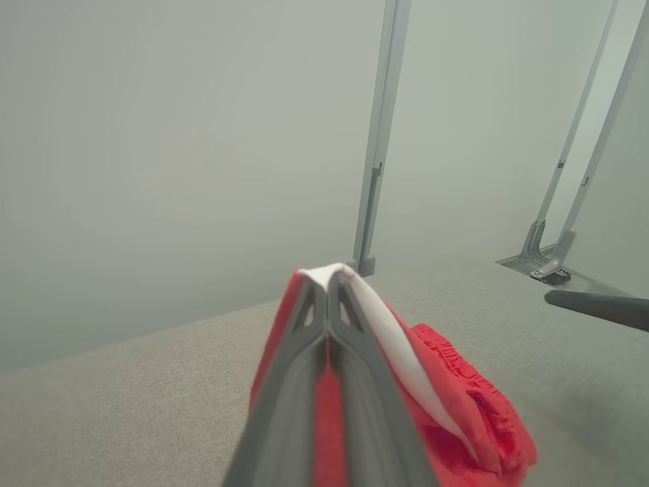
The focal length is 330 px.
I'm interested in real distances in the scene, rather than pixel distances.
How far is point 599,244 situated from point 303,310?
151.6 centimetres

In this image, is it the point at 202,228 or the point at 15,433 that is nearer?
the point at 15,433

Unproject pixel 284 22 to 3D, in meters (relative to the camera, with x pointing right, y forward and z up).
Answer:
(-0.071, 0.579, 0.394)

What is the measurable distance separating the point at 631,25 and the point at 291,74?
1.224 meters

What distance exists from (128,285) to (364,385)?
0.671 m

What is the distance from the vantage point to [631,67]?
1.050 metres

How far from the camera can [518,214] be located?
50.70 inches

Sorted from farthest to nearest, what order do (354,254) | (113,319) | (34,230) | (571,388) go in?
1. (354,254)
2. (113,319)
3. (34,230)
4. (571,388)

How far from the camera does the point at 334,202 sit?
80.5 centimetres

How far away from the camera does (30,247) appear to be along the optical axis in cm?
51.7

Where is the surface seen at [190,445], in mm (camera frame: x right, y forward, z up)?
(-110, 274, -165)

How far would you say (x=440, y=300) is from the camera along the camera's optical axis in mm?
533

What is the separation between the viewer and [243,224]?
69.8cm

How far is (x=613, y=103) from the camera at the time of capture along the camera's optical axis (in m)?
1.117

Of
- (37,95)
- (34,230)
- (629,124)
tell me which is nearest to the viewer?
(37,95)

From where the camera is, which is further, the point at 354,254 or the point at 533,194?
the point at 533,194

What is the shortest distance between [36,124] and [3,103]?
0.138 ft

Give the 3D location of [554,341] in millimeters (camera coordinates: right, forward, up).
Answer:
(325, 464, -140)

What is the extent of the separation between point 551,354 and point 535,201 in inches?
42.70

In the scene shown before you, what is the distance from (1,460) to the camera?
0.247 meters

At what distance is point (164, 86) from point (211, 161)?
0.141 metres

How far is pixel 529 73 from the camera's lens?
98.0 centimetres

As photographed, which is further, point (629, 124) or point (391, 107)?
point (629, 124)
